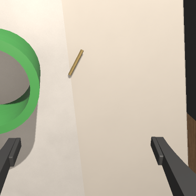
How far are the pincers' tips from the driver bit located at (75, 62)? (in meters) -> My estimate: 0.133 m.
